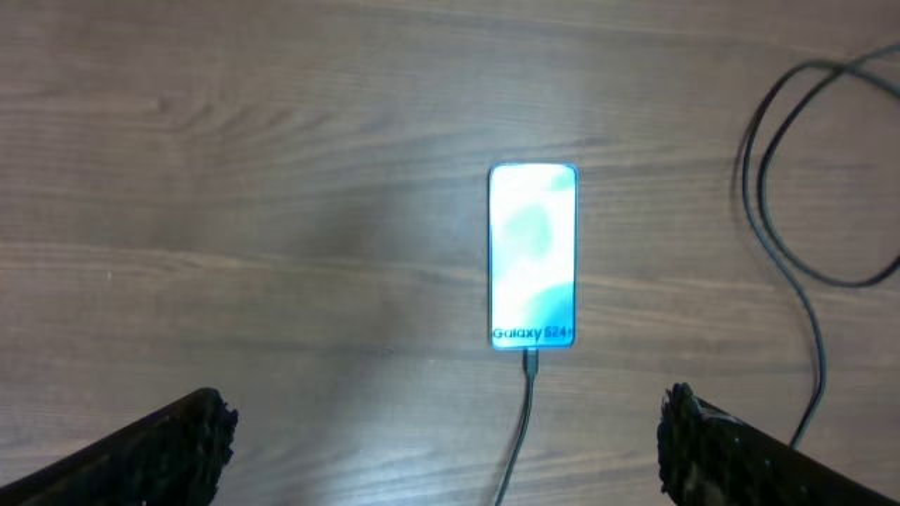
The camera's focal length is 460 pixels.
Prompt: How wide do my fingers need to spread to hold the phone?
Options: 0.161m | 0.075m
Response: 0.075m

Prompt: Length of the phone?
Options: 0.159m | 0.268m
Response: 0.159m

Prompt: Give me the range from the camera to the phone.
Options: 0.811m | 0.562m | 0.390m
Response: 0.390m

